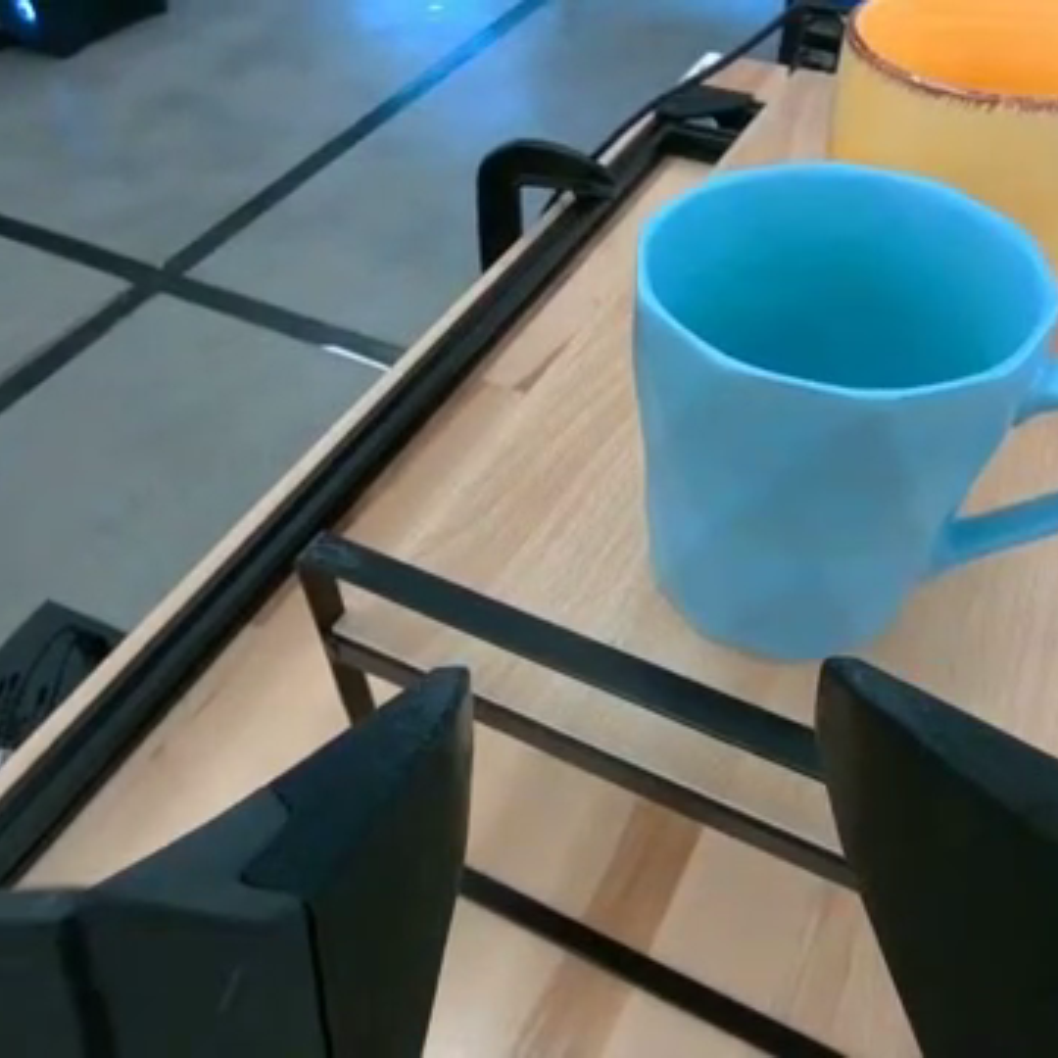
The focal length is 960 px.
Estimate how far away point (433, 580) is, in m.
0.231
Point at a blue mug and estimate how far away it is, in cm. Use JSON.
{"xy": [847, 298], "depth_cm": 23.4}
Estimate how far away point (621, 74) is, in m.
2.760
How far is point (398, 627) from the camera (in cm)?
26.1
